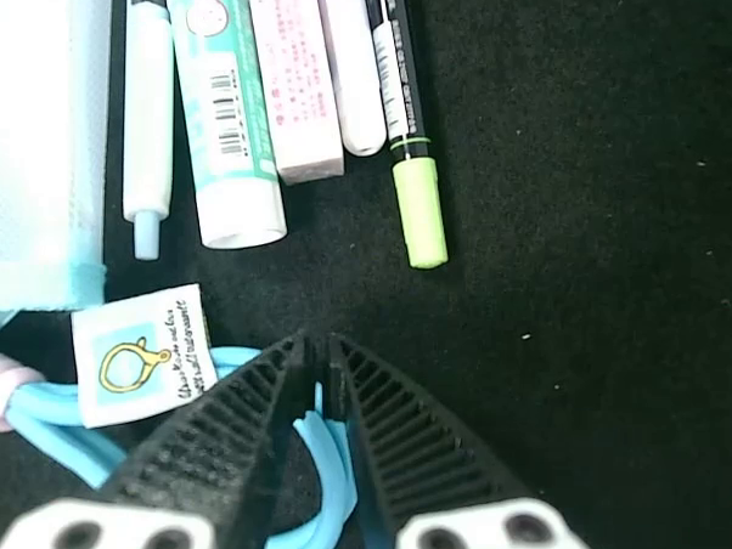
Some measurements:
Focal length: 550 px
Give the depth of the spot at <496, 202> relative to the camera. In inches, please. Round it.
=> 5 in.
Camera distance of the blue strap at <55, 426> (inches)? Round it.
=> 5 in.
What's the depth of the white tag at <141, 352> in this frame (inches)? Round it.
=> 5 in.
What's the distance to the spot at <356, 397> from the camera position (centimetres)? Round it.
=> 11 cm.
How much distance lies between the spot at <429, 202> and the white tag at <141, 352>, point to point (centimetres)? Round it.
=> 8 cm.
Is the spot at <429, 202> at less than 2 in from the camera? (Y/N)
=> N.
